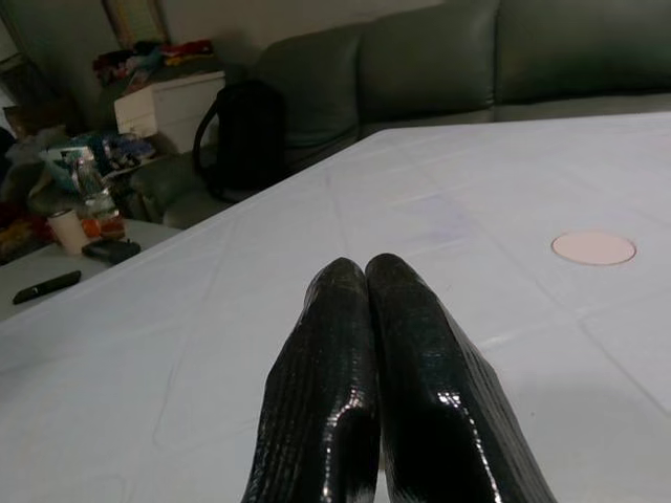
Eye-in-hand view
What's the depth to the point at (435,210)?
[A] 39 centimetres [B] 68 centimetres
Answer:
A
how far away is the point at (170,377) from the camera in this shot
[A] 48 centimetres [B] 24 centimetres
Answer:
B
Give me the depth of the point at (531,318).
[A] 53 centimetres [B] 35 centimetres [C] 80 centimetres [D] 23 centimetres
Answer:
D
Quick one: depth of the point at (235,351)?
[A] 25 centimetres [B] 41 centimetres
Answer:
A
